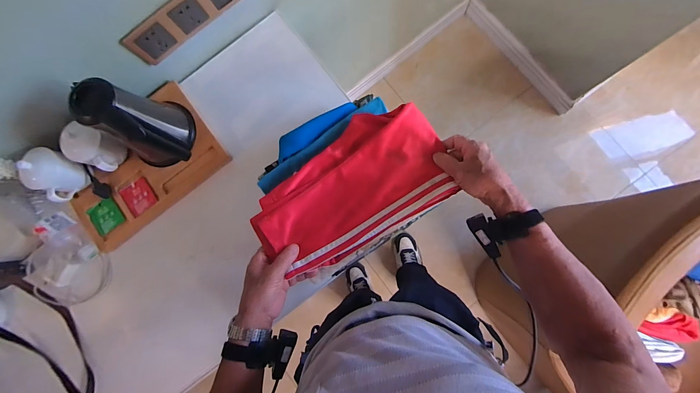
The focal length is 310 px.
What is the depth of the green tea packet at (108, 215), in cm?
70.5
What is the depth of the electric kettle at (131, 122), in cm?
62.5
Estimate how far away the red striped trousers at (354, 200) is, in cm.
52.8
